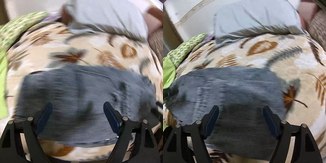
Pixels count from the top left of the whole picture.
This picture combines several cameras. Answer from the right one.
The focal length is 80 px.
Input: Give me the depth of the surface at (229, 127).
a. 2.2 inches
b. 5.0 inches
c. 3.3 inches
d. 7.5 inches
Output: b. 5.0 inches
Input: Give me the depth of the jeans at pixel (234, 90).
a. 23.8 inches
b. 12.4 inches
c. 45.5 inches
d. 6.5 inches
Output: d. 6.5 inches
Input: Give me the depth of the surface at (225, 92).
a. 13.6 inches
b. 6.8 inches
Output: b. 6.8 inches
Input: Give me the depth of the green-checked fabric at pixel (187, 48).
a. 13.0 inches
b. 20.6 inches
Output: b. 20.6 inches
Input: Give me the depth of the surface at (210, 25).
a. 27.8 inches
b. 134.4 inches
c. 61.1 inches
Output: a. 27.8 inches
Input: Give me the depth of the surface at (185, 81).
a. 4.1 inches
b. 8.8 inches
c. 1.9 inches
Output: b. 8.8 inches
